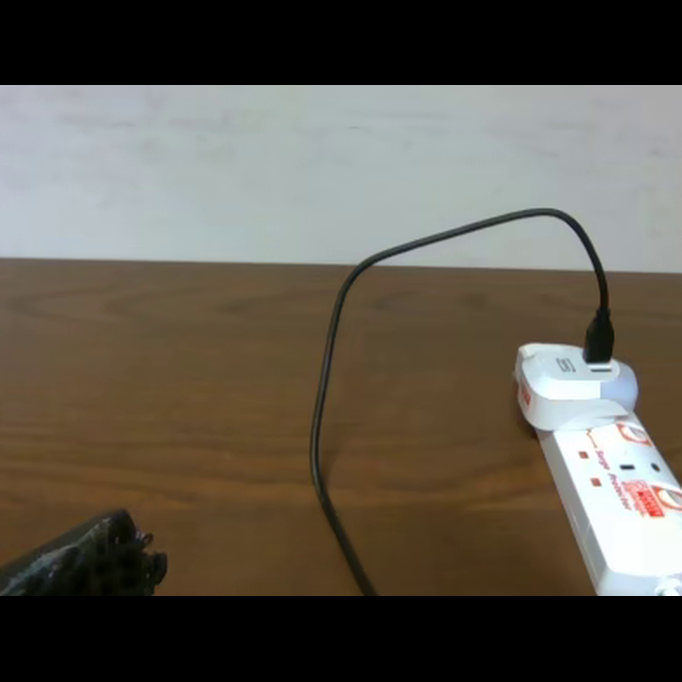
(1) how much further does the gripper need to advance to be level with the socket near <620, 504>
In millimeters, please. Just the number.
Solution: 165
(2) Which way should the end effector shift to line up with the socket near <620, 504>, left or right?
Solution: right
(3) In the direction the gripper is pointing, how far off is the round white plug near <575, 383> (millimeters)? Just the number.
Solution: 230
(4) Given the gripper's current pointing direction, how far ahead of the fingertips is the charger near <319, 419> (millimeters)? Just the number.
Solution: 253
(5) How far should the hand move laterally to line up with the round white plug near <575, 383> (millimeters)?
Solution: 95 right
